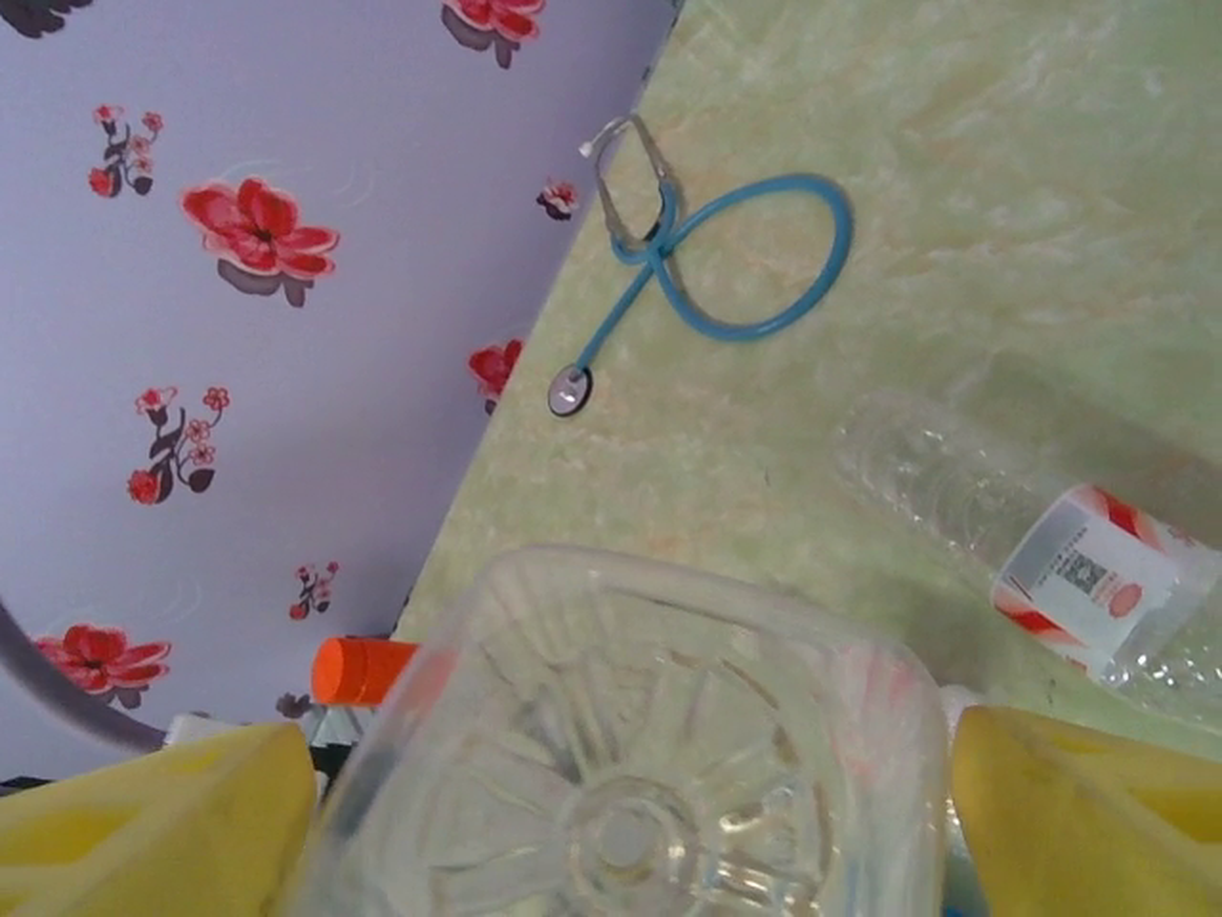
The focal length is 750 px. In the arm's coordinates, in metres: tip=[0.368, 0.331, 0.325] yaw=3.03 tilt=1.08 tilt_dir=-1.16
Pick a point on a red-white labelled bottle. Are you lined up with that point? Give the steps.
Red-white labelled bottle: pixel (1089, 574)
Going straight down, the gripper lands at: (1159, 779)
Error right in the picture ~ 0.009 m (as if seen from straight overhead; perspective puts the point's pixel left of the landing spot)
Error up in the picture ~ 0.068 m
Picture right, in the arm's axes = (cos(yaw), sin(yaw)) = (cos(3.03), sin(3.03)) = (-0.994, 0.111)
Picture up, in the arm's axes = (-sin(yaw), cos(yaw)) = (-0.111, -0.994)
Move = error right * picture right + error up * picture up = 0.009 * (-0.994, 0.111) + 0.068 * (-0.111, -0.994) = (-0.016, -0.067) m
New position = tip + move = (0.368, 0.331) + (-0.016, -0.067) = (0.352, 0.264) m
Length of the move = sqrt((-0.016)**2 + (-0.067)**2) = 0.069 m
Lined up (within 0.02 m)? 0.069 >= 0.02, so no
